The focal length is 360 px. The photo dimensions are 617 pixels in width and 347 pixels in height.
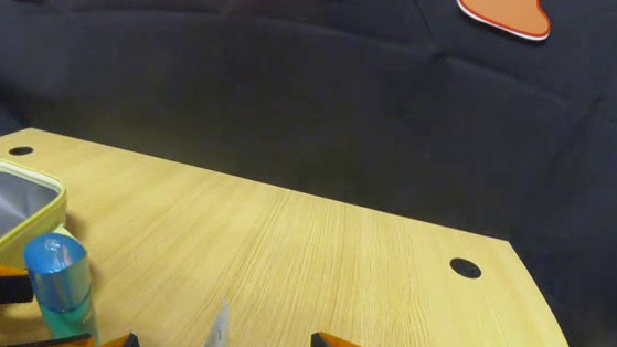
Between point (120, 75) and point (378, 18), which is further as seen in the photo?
point (120, 75)

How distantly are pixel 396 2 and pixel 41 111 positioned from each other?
2.395ft

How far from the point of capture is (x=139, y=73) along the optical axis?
0.57 meters

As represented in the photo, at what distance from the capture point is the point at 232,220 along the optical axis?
0.48m

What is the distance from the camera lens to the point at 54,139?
62.8 centimetres

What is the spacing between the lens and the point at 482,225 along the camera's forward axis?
61.1 centimetres

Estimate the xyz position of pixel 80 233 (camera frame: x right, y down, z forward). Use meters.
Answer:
(-0.266, 0.076, 0.363)

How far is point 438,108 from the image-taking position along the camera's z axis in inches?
20.96

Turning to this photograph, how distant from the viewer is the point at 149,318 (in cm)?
27.4

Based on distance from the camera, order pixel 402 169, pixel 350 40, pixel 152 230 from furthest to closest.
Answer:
1. pixel 402 169
2. pixel 350 40
3. pixel 152 230

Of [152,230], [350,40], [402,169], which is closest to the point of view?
[152,230]

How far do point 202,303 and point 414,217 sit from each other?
17.14 inches

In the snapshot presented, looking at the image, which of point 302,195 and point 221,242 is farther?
point 302,195

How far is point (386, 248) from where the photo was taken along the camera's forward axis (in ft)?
1.65

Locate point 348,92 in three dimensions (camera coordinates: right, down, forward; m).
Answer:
(0.065, -0.140, 0.544)

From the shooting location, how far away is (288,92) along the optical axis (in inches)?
22.00

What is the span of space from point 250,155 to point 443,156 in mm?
326

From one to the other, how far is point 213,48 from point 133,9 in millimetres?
169

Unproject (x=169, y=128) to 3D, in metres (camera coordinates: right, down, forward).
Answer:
(-0.245, -0.097, 0.621)

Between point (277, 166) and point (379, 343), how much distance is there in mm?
388

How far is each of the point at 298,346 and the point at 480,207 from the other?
1.472 feet

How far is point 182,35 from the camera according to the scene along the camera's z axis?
530 mm
